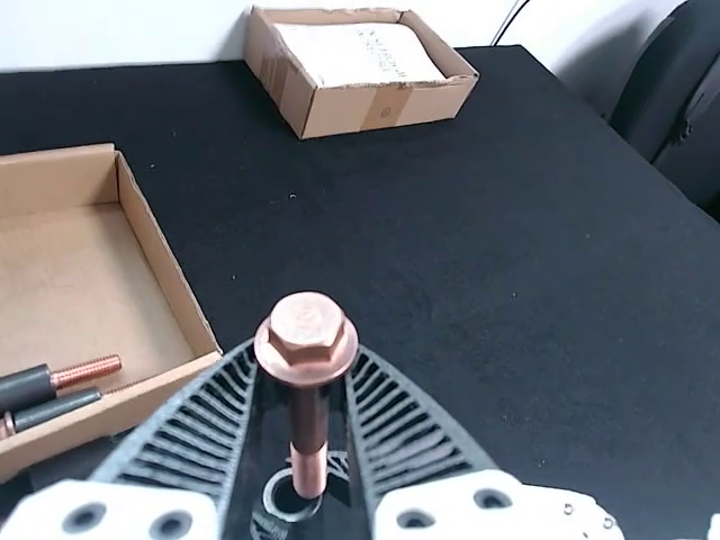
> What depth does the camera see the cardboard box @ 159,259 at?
301 mm
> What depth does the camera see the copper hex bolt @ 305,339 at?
105 mm
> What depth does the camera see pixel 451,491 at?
74 mm
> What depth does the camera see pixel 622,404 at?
343 mm
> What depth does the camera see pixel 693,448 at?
335 mm
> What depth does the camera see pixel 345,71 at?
446 mm
